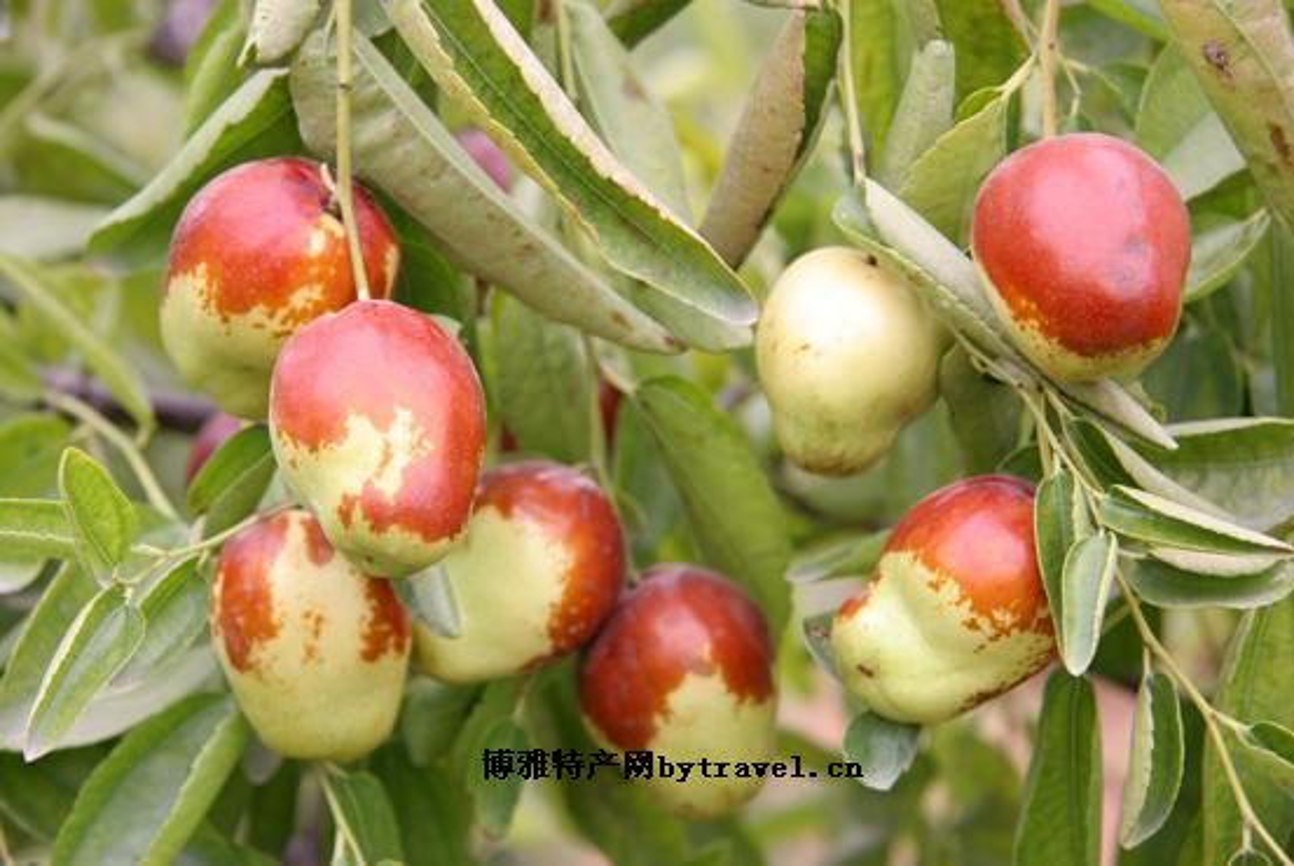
<question>What is the maximum extent of the green leaf at pixel column 466, row 186?</question>
<answer>Approximately 0.062 metres</answer>
<question>How wide does the fruit with red patch at pixel column 380, row 434 measure?</question>
<answer>Approximately 0.026 metres</answer>
<question>Tell me how far into the scene the green leaf at pixel column 466, row 186 sits, measured from the camera.</question>
<answer>Approximately 0.453 metres</answer>
